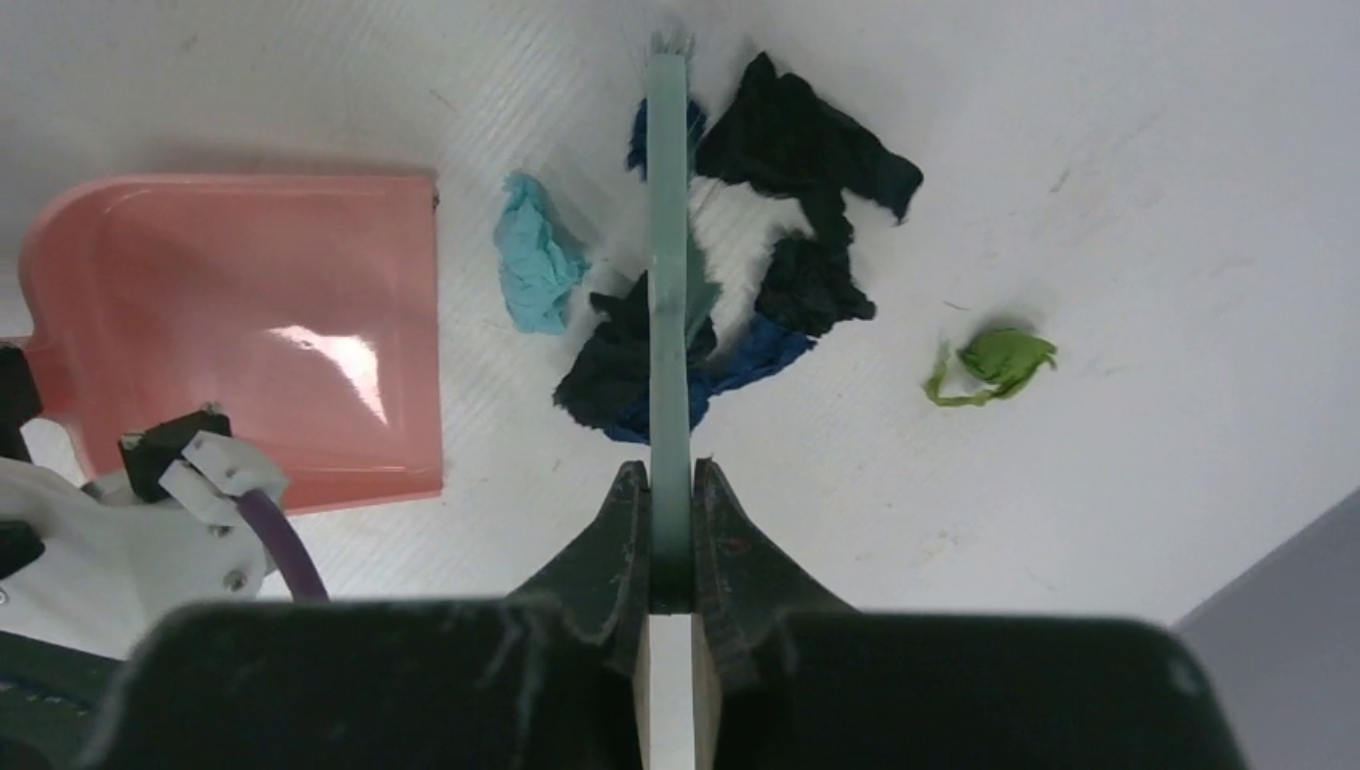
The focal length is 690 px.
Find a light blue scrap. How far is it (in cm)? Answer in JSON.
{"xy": [546, 265], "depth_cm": 26.7}
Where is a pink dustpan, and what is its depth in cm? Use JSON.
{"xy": [228, 289], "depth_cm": 27.8}
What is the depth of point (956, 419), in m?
0.346
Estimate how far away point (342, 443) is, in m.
0.313
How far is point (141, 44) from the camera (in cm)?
23.8
